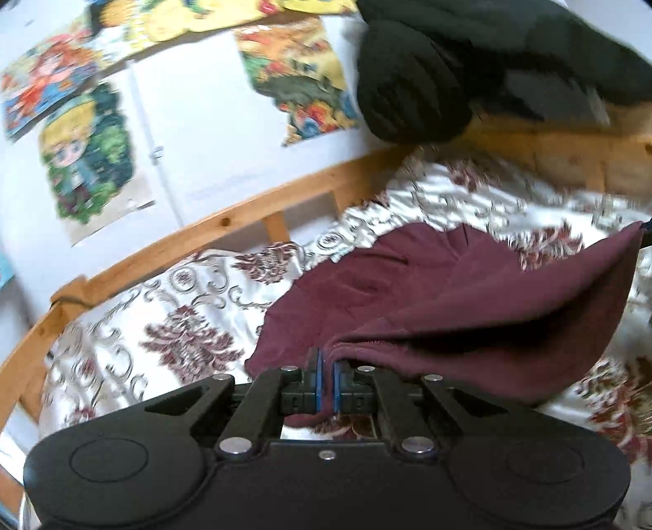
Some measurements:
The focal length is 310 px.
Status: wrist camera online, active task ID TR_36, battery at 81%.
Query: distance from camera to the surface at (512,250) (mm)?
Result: 466 mm
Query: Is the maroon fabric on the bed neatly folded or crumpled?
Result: Crumpled
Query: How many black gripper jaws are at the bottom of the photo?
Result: There are two gripper jaws.
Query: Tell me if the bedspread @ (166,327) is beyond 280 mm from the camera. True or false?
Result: true
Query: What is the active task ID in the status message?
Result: TR_36
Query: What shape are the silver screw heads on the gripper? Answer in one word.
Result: Round
